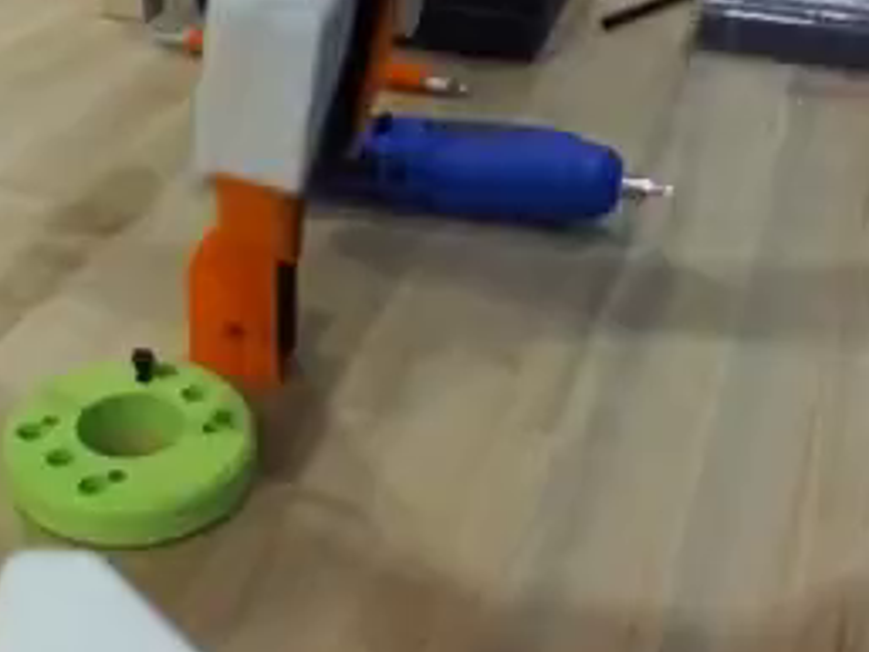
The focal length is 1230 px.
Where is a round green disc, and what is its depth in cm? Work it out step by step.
Pixel: (130, 450)
Opposite edges: (5, 452), (251, 452)
Span in the image = 251 - 5 = 246 px
Physical span: about 8.4 cm
Depth = focal length * physical span / span in the image = 1230 * 8.4 / 246 = 42.0 cm
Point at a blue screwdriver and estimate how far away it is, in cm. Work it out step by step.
Pixel: (468, 170)
Opposite edges: (500, 222), (509, 128)
Span in the image = sqrt((509 - 500)^2 + (222 - 128)^2) = 94 px
Physical span: about 4.4 cm
Depth = focal length * physical span / span in the image = 1230 * 4.4 / 94 = 57.6 cm
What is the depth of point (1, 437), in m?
0.43
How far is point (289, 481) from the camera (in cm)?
44.5
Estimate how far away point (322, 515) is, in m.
0.43
